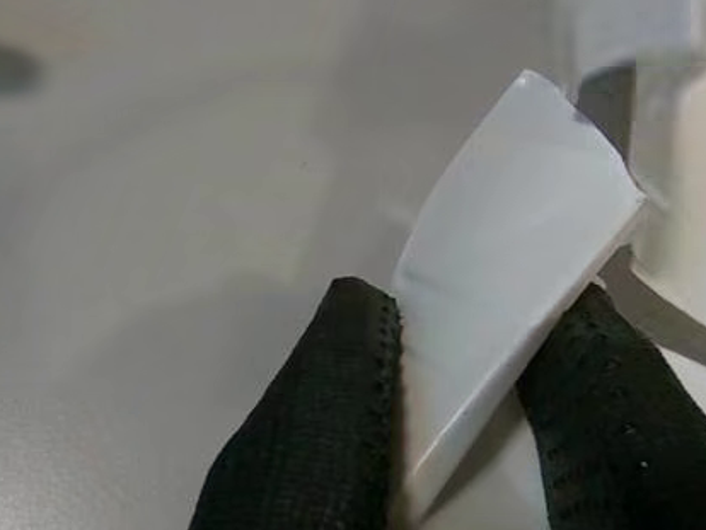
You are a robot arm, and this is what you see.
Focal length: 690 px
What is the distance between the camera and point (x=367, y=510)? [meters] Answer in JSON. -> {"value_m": 0.061}
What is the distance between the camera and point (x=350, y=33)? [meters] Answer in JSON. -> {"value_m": 0.146}
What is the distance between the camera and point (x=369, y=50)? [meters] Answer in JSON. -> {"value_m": 0.144}
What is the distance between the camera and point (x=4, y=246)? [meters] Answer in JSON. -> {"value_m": 0.112}
